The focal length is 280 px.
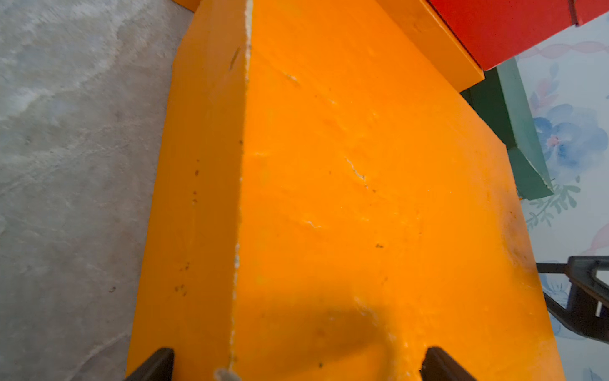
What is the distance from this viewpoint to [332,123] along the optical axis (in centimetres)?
11.7

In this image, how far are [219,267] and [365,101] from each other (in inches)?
3.97

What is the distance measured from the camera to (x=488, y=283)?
0.192 meters

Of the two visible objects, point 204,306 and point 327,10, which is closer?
point 204,306

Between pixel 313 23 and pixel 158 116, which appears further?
pixel 158 116

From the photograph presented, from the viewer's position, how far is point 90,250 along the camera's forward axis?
0.142 m

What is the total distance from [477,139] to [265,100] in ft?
0.759

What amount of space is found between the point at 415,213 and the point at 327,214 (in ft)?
0.213

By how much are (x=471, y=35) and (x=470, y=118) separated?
0.292ft

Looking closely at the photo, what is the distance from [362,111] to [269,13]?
0.184 feet

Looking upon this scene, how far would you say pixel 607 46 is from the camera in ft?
1.860

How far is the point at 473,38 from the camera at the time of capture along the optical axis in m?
0.288

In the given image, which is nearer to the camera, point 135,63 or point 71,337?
point 71,337

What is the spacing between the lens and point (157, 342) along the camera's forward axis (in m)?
0.105

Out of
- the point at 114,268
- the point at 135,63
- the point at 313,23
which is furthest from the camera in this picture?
the point at 135,63

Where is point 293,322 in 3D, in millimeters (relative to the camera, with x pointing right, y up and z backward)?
(-3, -37, -82)

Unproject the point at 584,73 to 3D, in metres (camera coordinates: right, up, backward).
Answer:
(0.577, 0.226, -0.590)

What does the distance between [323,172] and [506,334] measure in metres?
0.185

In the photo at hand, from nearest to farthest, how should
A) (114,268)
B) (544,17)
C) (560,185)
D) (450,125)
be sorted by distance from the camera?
(114,268) → (450,125) → (544,17) → (560,185)

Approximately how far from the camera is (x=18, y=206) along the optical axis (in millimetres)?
128

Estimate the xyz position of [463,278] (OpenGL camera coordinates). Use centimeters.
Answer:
(9.5, -5.0, -16.7)

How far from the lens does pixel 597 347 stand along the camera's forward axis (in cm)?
51.6

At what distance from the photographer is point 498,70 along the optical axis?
42.7 cm
